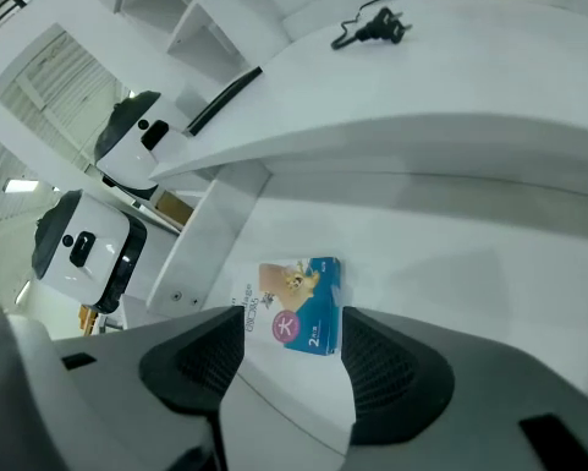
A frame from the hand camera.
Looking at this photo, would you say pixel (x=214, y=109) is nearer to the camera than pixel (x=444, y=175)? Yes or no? no
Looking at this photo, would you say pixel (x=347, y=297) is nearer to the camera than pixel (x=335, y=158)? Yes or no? yes
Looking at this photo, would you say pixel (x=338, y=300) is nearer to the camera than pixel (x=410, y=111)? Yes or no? no
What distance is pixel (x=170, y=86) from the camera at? Around 80.1 cm.
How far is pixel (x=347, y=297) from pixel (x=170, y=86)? Best guess: 141.7 cm.
